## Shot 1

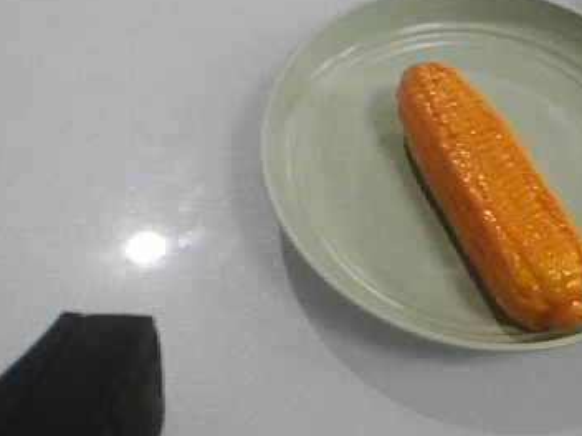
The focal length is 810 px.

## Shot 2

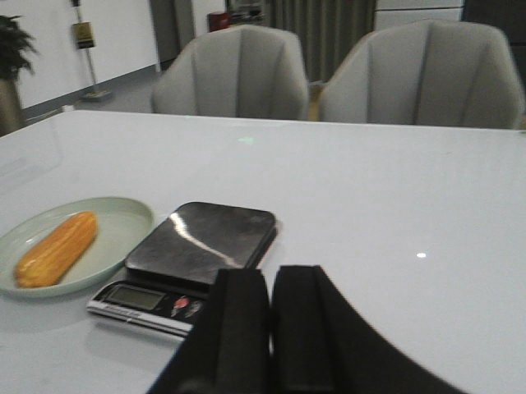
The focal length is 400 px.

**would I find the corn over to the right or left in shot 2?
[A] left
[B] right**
A

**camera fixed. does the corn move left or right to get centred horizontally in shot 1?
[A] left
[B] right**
A

